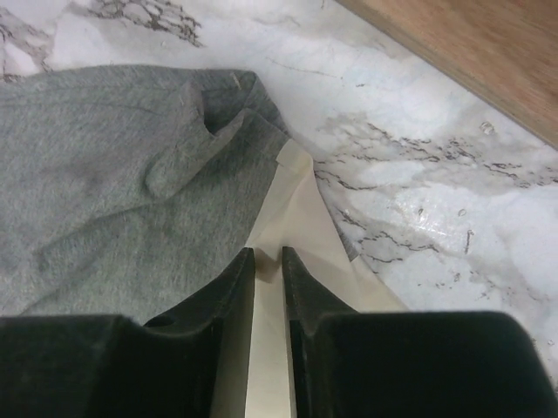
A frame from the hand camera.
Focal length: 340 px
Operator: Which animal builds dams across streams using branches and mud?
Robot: The beaver
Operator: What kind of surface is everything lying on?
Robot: It is all lying on a white surface with grey marble veining.
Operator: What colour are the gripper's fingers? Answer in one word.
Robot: Black
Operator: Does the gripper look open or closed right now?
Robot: Nearly closed
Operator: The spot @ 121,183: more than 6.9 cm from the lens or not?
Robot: yes
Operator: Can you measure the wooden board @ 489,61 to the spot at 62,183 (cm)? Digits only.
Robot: 19.7
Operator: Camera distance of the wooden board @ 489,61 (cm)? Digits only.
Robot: 13.9
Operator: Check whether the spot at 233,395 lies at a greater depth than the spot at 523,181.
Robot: no
